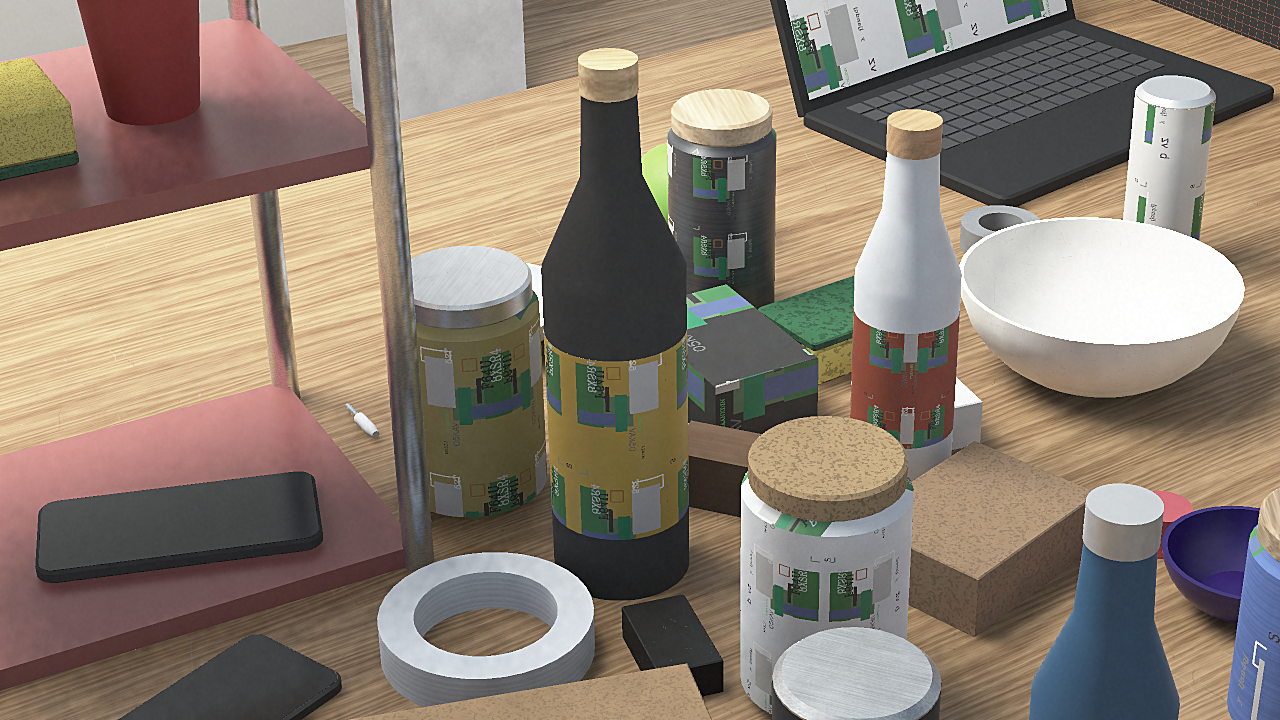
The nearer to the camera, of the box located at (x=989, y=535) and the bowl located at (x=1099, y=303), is the box.
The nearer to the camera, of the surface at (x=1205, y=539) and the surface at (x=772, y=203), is the surface at (x=1205, y=539).
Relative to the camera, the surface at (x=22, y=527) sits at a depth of 4.1 ft.
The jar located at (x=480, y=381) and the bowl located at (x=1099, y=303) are 1.5 ft apart.
